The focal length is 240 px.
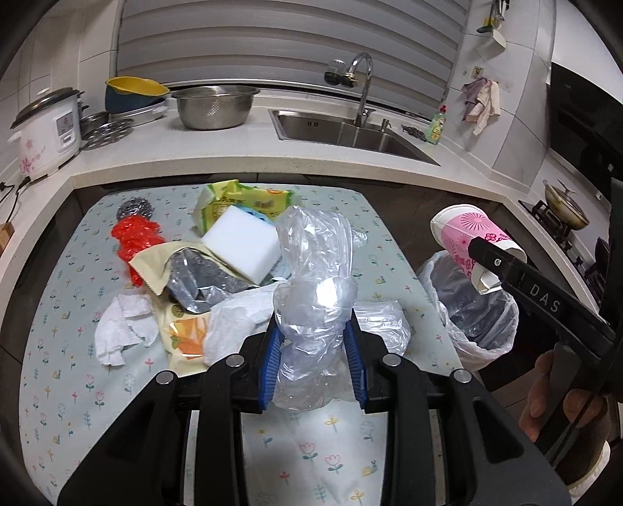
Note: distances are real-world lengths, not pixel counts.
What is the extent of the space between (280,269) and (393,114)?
1132 mm

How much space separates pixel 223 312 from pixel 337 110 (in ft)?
3.42

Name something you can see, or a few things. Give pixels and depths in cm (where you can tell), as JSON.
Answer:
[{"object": "crumpled clear plastic bag", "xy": [316, 280]}, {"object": "cup", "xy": [459, 232], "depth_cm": 18.7}, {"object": "steel scourer", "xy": [134, 209], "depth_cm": 35.1}, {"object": "red bag", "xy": [136, 240], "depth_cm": 25.8}, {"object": "flowered table mat", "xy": [65, 373]}, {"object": "rice cooker", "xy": [44, 132]}]

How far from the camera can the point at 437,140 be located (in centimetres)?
101.2

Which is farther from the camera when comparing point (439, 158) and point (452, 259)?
point (439, 158)

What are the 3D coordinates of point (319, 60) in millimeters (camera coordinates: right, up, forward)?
(30, 847, 807)

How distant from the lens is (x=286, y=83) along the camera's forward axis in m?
0.86

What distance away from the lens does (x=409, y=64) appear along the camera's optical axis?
0.86 metres

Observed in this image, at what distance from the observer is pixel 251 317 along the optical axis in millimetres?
226

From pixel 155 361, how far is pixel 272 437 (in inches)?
6.23

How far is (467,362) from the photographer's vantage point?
311mm

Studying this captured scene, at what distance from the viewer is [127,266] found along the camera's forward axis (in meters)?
0.30

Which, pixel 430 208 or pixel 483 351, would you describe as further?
pixel 430 208

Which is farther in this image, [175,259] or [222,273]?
[222,273]

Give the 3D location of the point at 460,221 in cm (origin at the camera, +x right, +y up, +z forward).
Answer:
(13.8, 2.9, 19.2)

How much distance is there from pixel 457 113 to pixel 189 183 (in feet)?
4.32

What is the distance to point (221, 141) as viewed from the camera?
519 millimetres

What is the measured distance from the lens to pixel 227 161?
1.535ft
